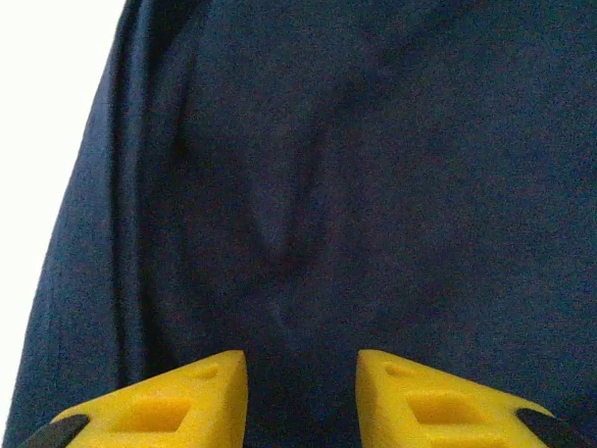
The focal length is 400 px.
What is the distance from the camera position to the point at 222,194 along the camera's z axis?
0.104m

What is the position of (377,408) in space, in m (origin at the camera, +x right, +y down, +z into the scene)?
(0.014, 0.033, 0.072)

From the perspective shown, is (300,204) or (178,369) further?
(300,204)

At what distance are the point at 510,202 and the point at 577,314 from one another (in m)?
0.034

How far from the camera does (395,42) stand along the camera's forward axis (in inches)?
4.18

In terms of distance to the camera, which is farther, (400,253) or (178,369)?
(400,253)

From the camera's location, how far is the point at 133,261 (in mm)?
98

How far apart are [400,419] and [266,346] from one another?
47 mm

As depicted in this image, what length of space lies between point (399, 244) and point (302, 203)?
0.091 ft

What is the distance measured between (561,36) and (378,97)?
56mm

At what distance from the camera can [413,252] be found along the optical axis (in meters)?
0.106

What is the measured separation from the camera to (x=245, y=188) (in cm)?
10.1

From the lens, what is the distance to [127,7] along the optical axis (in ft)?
0.329

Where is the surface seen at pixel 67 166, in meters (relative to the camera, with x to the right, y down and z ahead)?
(-0.064, -0.016, 0.109)

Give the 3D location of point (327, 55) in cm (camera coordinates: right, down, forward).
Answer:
(0.7, -4.3, 10.2)

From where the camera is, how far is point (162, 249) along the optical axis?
105 millimetres

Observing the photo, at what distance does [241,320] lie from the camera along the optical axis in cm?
10.2

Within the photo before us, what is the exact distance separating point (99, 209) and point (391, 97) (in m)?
0.080

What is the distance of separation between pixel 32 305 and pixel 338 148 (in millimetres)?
88

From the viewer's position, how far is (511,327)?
10.5 cm
